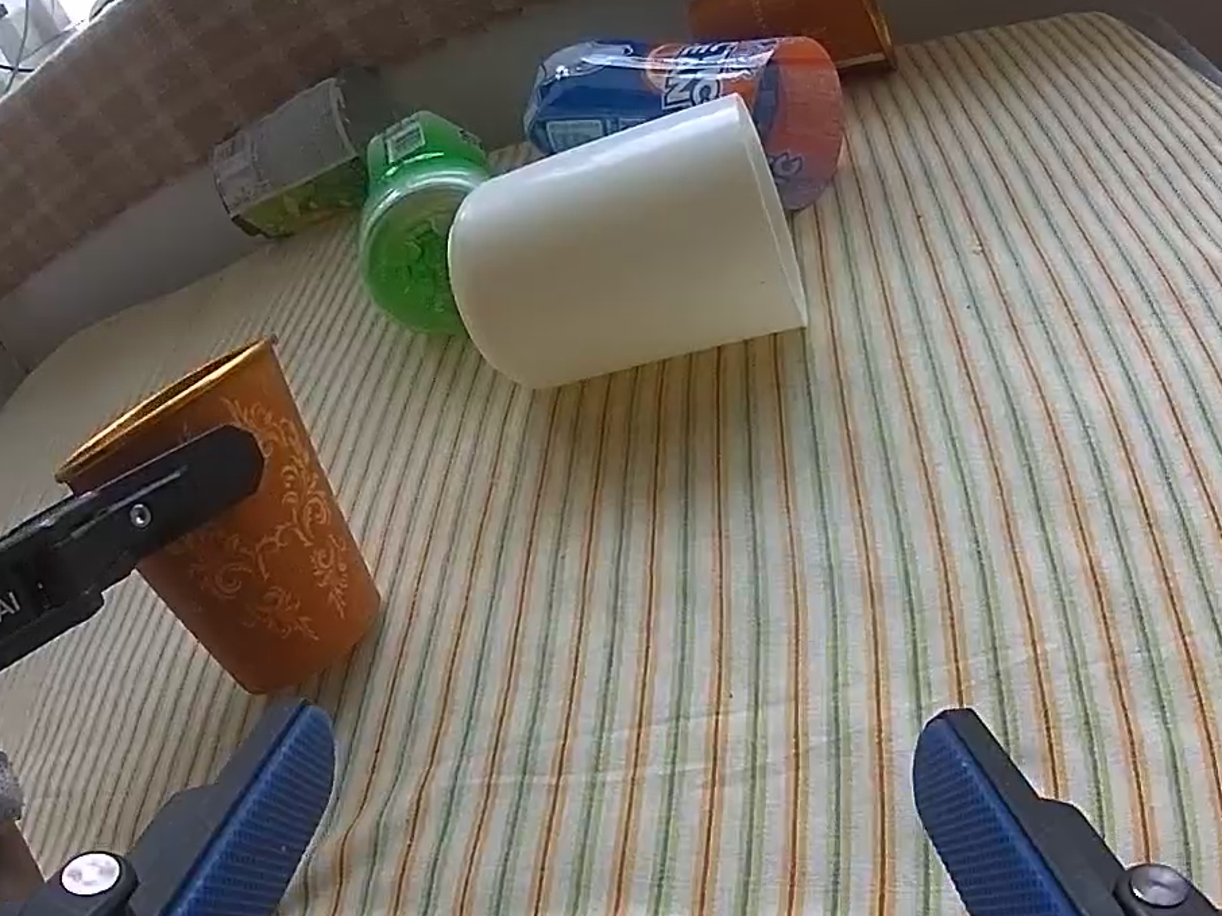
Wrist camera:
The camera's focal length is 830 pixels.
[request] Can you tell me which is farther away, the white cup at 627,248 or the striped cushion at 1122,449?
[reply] the white cup
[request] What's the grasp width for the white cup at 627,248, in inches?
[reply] 2.6 in
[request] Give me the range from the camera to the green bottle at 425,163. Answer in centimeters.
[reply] 30.3 cm
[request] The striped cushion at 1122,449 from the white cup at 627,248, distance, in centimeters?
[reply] 14.3 cm
